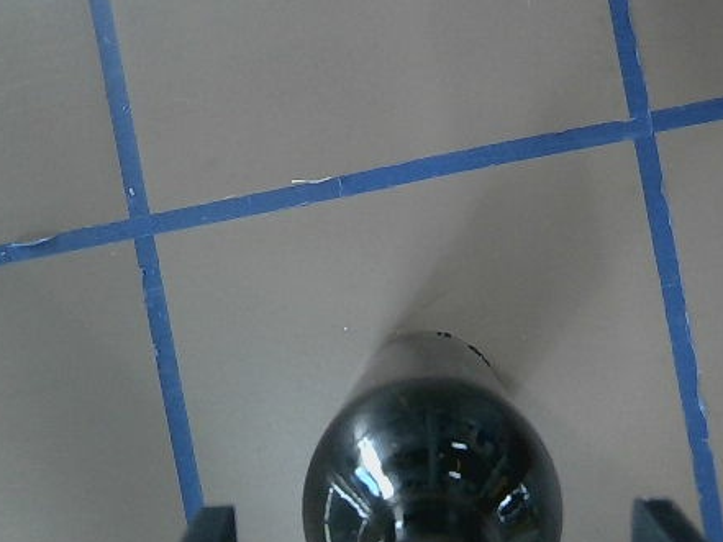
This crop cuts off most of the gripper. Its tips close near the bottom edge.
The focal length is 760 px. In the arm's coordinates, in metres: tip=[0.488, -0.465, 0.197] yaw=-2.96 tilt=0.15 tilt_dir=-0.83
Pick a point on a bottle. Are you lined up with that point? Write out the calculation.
Bottle: at (430, 487)
Where the gripper would land: (431, 528)
Error right in the picture ≈ 0.000 m
Error up in the picture ≈ 0.001 m
Picture right, in the arm's axes = (cos(yaw), sin(yaw)) = (cos(-2.96), sin(-2.96)) = (-0.984, -0.181)
Picture up, in the arm's axes = (-sin(yaw), cos(yaw)) = (0.181, -0.984)
Move = error right × picture right + error up × picture up = 0.000 × (-0.984, -0.181) + 0.001 × (0.181, -0.984) = (0.000, -0.001) m
New position = tip + move = (0.488, -0.465) + (0.000, -0.001) = (0.488, -0.466) m
Distance to move = √(0.000² + (-0.001)²) = 0.001 m
Lined up (within 0.02 m)? 0.001 < 0.02, so yes
